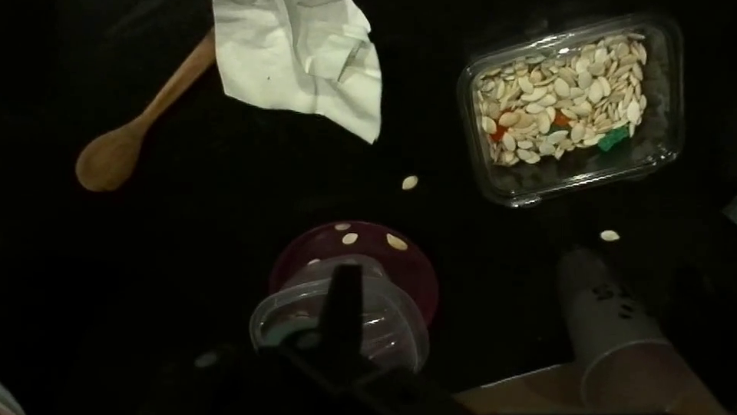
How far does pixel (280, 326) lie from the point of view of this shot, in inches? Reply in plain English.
Seen from the camera, pixel (280, 326) lies at a depth of 22.1 inches.
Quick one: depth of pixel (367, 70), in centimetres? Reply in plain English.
The estimated depth of pixel (367, 70) from the camera is 49.4 centimetres.
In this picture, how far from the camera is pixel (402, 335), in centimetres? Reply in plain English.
The distance from the camera to pixel (402, 335) is 59.6 centimetres.
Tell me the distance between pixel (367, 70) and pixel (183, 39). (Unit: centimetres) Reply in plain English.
A straight line from pixel (367, 70) to pixel (183, 39) would be 17.0 centimetres long.
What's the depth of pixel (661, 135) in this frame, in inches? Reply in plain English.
The distance from the camera to pixel (661, 135) is 19.5 inches.
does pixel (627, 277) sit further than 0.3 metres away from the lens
yes
